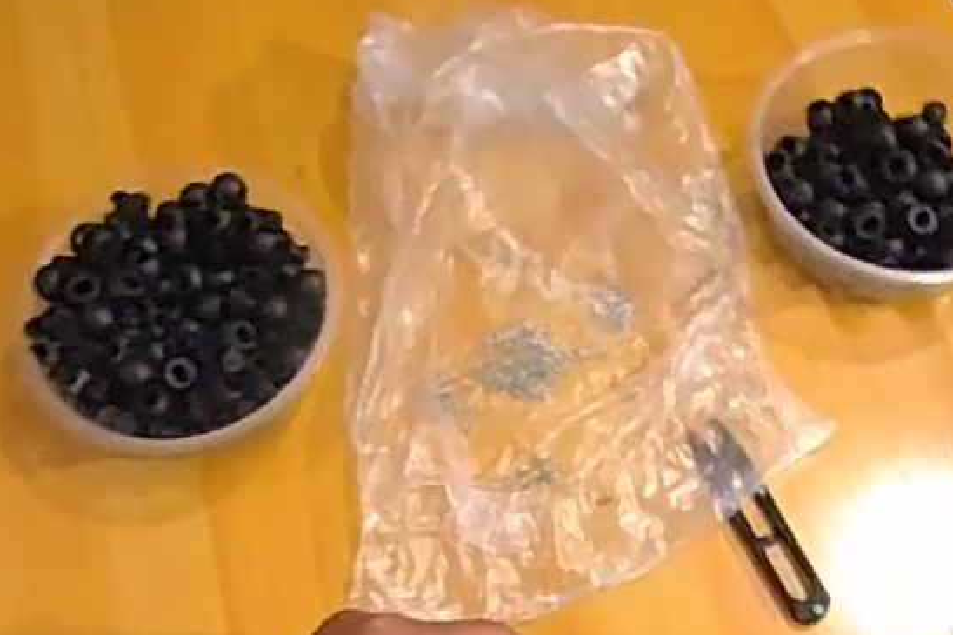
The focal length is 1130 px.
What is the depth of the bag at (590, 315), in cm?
53.5
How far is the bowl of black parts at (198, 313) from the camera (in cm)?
53.4
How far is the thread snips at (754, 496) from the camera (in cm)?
51.4
